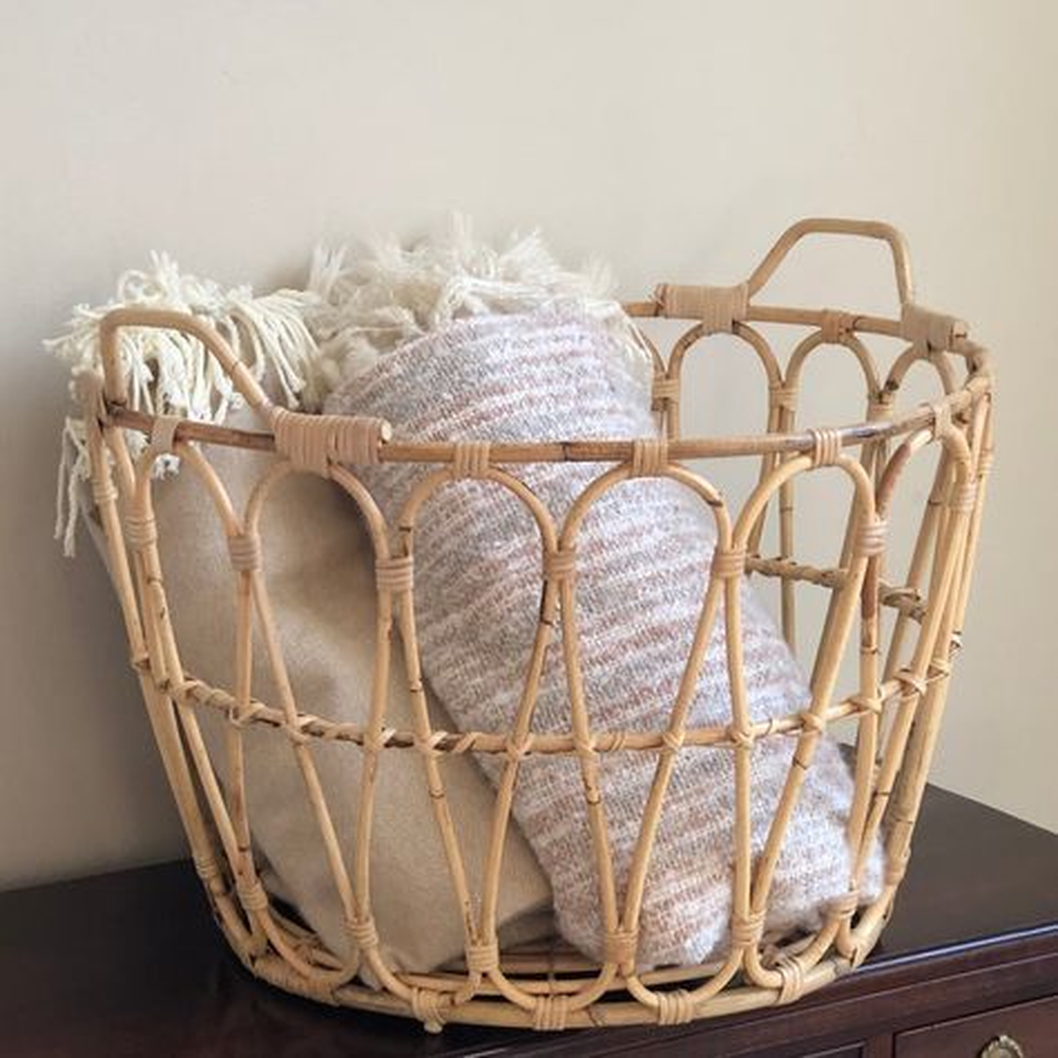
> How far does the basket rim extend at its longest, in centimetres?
45 centimetres
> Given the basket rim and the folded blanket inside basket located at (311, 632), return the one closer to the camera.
the basket rim
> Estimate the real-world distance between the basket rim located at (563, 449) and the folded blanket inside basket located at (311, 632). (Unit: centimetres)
26 centimetres
